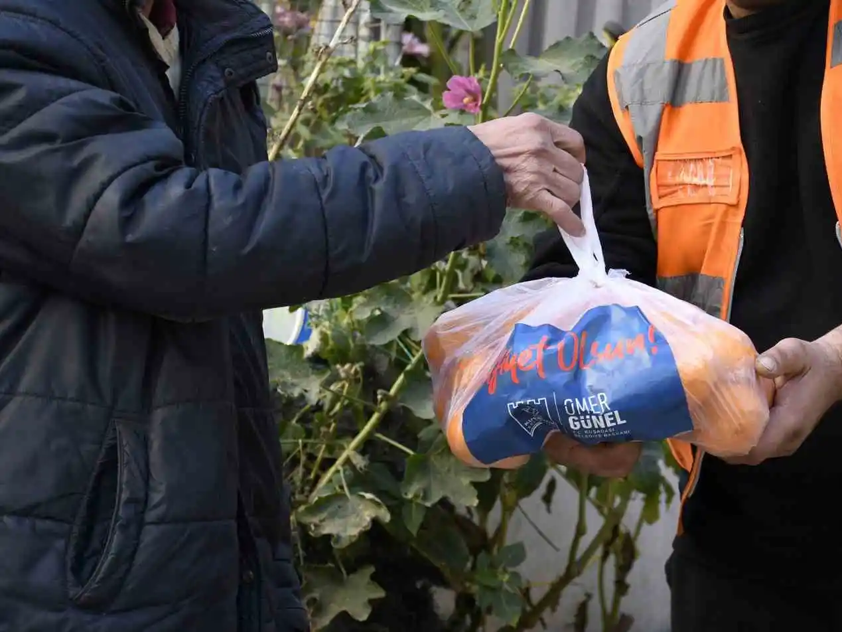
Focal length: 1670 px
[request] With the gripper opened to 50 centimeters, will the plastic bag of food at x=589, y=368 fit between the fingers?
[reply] yep
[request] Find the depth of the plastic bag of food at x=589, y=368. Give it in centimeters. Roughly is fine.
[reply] 137 centimeters or so.
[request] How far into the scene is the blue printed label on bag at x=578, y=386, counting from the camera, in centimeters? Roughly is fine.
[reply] Looks like 137 centimeters.
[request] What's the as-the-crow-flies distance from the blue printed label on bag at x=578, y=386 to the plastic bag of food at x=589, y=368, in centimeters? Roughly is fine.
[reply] I get 2 centimeters.
